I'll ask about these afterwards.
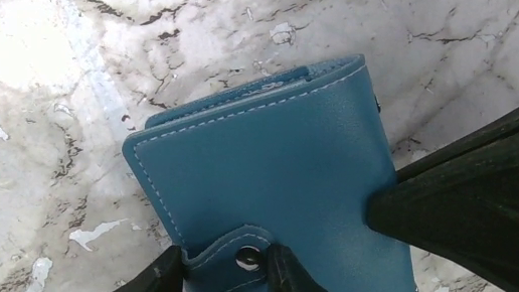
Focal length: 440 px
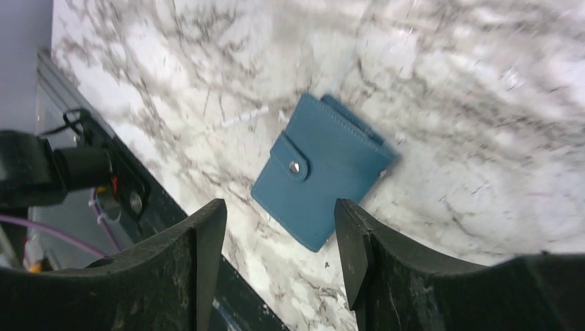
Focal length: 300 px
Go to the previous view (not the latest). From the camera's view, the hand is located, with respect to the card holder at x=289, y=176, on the left.
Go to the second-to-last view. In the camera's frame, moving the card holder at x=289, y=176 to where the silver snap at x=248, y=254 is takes 1.2 centimetres left, 2.4 centimetres down and 0.9 centimetres forward.
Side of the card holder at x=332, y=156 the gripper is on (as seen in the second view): left
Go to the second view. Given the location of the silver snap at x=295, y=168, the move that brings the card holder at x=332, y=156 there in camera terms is 2.6 centimetres left, 0.8 centimetres down and 1.4 centimetres forward.
